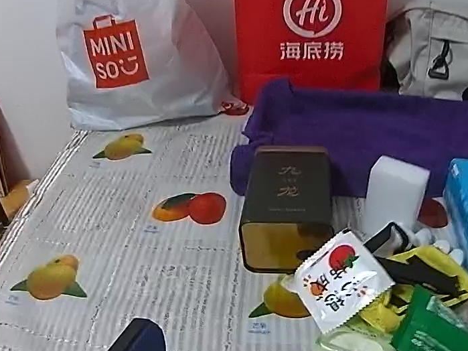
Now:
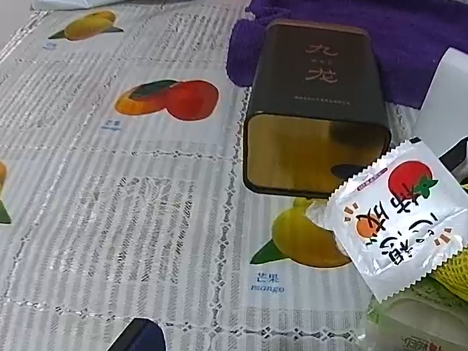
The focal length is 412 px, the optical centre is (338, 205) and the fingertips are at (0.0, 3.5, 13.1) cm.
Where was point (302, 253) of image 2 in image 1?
[282, 309]
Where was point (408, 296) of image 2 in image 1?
[344, 330]
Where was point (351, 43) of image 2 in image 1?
[312, 161]
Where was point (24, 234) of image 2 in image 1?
[97, 304]
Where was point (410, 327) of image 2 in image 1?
[345, 349]
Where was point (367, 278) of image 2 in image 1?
[317, 321]
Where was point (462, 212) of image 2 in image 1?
[374, 274]
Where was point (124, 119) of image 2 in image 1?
[160, 224]
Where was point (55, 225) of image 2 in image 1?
[119, 297]
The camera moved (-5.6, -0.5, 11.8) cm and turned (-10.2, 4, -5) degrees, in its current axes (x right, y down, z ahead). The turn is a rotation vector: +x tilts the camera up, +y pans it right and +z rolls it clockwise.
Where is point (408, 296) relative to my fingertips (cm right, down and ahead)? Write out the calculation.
In image 1: (344, 330)
Lens distortion: small
With the camera's turn undone = (344, 330) rotated by (10.2, -4, 5) degrees = (308, 252)
Parallax in x = 308 - 408 = -100 px
Pixels from centre = 308 - 338 = -30 px
Depth = (focal length * move right - pixels from centre * move ahead) / parallax = (412 * (-5.6) - (-30) * 11.8) / (-100) = (-2307.2 - (-354)) / (-100) = -1953.2 / (-100) = 19.5 cm
Right of the camera: about 3.4 cm
Down from the camera: about 4.5 cm
Offset = (right, down, depth) - fingertips = (3.4, 4.5, 19.5) - (0.0, 3.5, 13.1) = (3.4, 1.0, 6.4) cm
Between the fingers? no
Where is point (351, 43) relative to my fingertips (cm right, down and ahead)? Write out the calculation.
In image 1: (312, 161)
Lens distortion: small
With the camera's turn undone = (312, 161) rotated by (10.2, -4, 5) degrees = (289, 81)
Parallax in x = 289 - 351 = -62 px
Pixels from centre = 289 - 338 = -49 px
Depth = (focal length * move right - pixels from centre * move ahead) / parallax = (412 * (-5.6) - (-49) * 11.8) / (-62) = (-2307.2 - (-578.2)) / (-62) = -1729 / (-62) = 27.9 cm
Right of the camera: about 0.9 cm
Down from the camera: about -11.6 cm
Offset = (right, down, depth) - fingertips = (0.9, -11.6, 27.9) - (0.0, 3.5, 13.1) = (0.9, -15.1, 14.8) cm
Between the fingers? no
